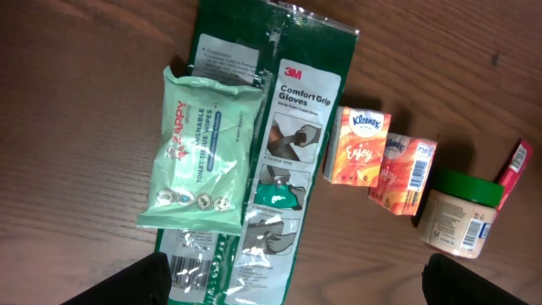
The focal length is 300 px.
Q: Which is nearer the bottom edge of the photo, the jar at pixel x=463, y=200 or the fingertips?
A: the fingertips
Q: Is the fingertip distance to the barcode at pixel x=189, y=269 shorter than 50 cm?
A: yes
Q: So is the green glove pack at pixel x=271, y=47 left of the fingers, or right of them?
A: left
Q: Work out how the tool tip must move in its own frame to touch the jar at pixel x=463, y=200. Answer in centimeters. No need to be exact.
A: 17 cm right / 9 cm down / 18 cm forward
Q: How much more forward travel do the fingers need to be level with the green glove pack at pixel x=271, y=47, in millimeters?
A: 204 mm
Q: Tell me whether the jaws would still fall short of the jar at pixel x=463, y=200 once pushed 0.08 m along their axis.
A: yes
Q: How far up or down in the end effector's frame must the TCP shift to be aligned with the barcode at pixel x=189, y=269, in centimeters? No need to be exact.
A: 14 cm down
